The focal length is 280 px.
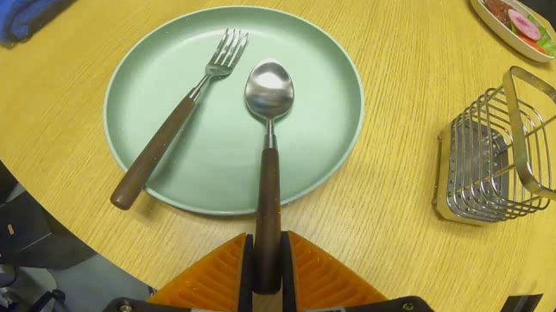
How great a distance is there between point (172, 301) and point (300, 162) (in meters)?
0.145

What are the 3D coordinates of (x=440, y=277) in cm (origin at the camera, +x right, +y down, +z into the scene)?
(13.4, 11.9, 18.5)

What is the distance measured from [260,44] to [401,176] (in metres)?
0.187

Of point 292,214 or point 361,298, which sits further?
point 292,214

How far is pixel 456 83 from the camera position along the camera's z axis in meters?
0.257

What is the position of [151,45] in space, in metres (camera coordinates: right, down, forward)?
(-0.116, -0.114, 0.222)

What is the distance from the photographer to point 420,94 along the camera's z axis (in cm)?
24.9

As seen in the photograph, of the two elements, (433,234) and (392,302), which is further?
(433,234)

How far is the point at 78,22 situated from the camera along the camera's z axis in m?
0.273

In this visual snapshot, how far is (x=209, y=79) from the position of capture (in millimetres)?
227

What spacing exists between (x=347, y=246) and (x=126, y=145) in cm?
18.7

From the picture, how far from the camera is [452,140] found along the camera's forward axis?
0.204 m

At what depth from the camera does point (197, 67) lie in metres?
0.235

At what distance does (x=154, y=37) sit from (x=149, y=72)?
1.55 inches

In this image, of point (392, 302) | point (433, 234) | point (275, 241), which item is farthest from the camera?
point (433, 234)

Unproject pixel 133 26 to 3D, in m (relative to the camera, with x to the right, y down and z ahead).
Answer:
(-0.171, -0.173, 0.270)

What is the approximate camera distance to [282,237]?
0.463 ft

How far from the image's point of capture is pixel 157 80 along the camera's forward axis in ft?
0.741

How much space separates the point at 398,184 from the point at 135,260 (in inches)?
8.46

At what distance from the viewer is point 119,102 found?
0.204 metres

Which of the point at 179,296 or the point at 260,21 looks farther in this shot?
the point at 260,21

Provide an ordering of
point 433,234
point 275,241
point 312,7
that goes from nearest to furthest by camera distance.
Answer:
point 275,241, point 433,234, point 312,7

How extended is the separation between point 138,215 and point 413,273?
0.218m
